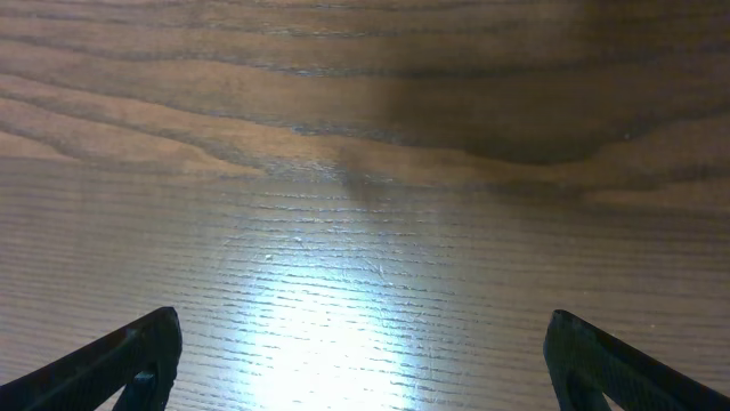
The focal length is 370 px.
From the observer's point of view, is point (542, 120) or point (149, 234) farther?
point (149, 234)

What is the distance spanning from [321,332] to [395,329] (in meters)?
0.035

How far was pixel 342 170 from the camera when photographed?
167 mm

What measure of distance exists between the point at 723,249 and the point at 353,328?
154 millimetres

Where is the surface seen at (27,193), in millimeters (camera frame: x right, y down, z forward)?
(-178, -6, 196)

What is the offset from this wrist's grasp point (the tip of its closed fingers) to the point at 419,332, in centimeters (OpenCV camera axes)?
(2.6, 2.4, 7.3)

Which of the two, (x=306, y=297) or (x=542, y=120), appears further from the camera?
(x=306, y=297)

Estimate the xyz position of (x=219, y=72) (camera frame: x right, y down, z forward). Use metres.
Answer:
(-0.066, -0.061, 0.172)

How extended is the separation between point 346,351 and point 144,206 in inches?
4.85

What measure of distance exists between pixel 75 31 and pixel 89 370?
0.190 meters

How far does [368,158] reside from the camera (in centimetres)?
16.5

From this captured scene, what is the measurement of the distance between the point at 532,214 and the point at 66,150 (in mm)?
229

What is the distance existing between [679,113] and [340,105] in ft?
0.445

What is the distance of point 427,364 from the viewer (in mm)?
168

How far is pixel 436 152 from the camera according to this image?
0.524 ft

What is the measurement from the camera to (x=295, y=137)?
0.555ft

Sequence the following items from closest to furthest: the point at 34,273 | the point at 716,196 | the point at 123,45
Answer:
1. the point at 716,196
2. the point at 123,45
3. the point at 34,273

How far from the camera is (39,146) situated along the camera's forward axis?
192 mm

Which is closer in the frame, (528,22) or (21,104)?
(528,22)

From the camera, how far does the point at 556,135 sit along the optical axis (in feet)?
0.496

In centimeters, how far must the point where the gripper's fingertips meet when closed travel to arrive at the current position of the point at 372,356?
8.6

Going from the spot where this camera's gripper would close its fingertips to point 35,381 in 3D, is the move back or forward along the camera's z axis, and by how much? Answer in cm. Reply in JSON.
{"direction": "back", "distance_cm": 3.6}

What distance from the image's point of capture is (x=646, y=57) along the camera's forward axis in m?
0.144

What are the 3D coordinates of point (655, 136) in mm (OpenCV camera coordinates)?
(116, -27, 145)

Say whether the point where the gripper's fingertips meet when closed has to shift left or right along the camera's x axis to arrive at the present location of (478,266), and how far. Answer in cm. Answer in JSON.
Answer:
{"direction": "right", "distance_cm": 5.1}

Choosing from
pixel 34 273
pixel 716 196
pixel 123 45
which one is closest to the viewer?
pixel 716 196

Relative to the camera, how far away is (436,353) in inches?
6.58
